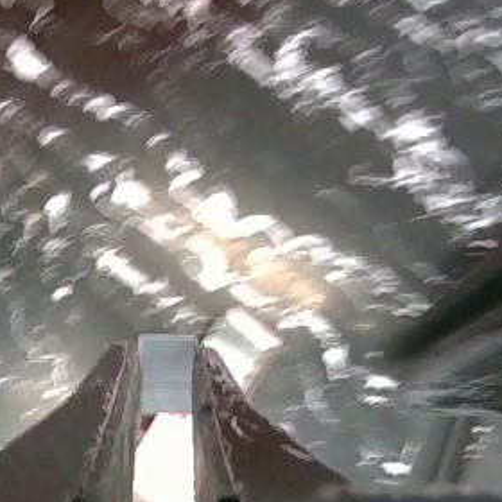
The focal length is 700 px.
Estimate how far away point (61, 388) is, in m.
0.411
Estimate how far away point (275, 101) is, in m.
0.509
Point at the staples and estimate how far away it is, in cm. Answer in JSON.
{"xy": [165, 355], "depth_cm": 14.9}
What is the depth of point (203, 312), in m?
0.451
